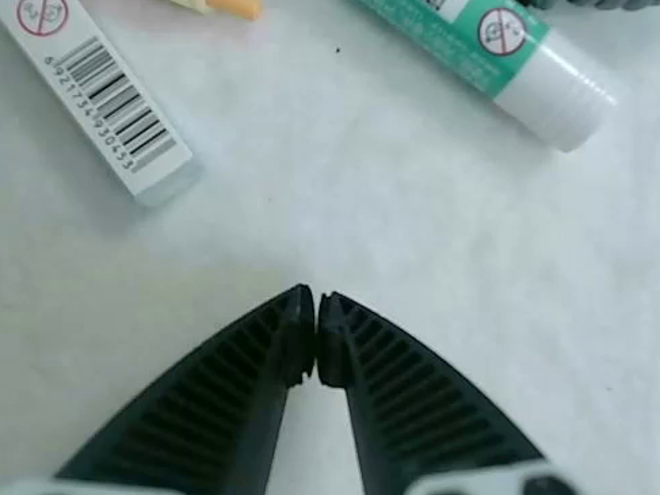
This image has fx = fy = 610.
**What's the z-distance of the green-labelled glue stick @ (453, 14) from the camera? Reply in plain English.**
It's roughly 0.128 metres from the lens.

**If I drew a straight line from pixel (422, 355) to the barcoded eraser @ (84, 84), how long would it be? Reply in plain English.**
Estimated: 0.092 metres.

**Now find how far the green-labelled glue stick @ (453, 14) is from pixel (122, 343). Reply in plain English.**
About 0.102 metres.

**Which of pixel (422, 355) or the barcoded eraser @ (84, 84) is the shorter distance from the camera? Reply in plain English.**
It looks like pixel (422, 355) is nearer.

**Find the distance between pixel (319, 102) and the camera. Reply in plain English.**
Depth: 0.145 metres.

**How far is pixel (54, 290) from where the picture was taken? Reply in plain English.**
It's 0.141 metres away.

